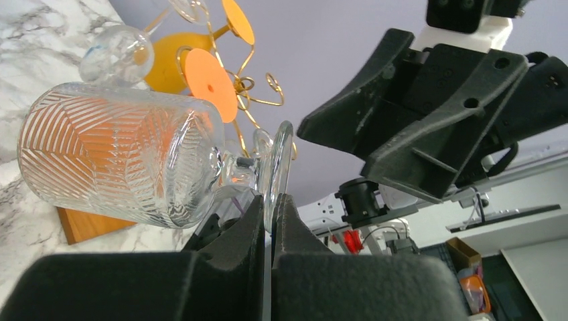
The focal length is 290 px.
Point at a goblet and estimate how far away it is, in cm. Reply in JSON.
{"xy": [124, 158], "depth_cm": 11.8}
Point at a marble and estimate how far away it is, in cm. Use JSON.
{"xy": [50, 28], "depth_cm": 52.9}
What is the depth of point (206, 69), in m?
0.28
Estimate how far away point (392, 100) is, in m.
0.22
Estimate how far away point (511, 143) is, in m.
0.24
